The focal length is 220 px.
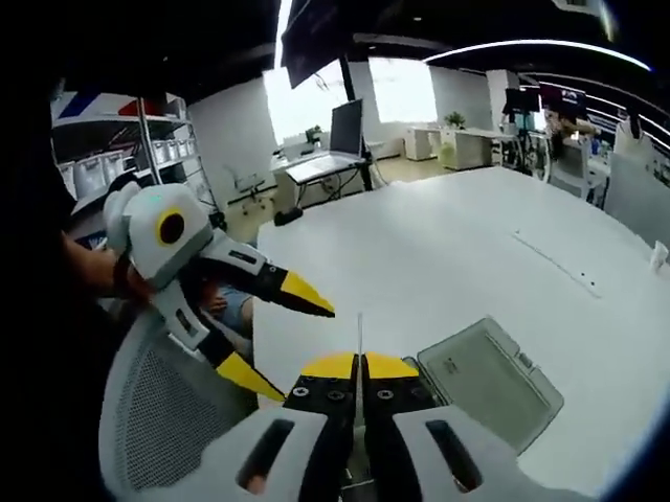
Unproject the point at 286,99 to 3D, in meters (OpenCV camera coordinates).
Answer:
(-1.271, -2.963, 3.354)

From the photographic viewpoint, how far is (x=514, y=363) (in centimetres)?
18.2

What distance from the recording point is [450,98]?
4.077m

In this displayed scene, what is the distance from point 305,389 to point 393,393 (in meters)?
0.033

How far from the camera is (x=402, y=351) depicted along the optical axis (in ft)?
0.852

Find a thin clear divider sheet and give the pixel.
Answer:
[359, 337]

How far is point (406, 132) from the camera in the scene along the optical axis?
4.233 m

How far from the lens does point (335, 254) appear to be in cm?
47.5

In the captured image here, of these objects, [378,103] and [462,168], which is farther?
[378,103]

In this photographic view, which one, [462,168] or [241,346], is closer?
[241,346]

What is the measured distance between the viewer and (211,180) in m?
3.632

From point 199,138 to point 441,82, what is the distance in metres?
5.592

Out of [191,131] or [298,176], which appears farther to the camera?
[191,131]

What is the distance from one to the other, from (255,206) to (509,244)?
389.3 cm

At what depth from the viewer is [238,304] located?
65.4 cm

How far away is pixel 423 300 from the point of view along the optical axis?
1.073 ft

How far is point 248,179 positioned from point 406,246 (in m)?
3.993

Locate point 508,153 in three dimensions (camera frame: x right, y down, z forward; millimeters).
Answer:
(3000, -1935, 3138)
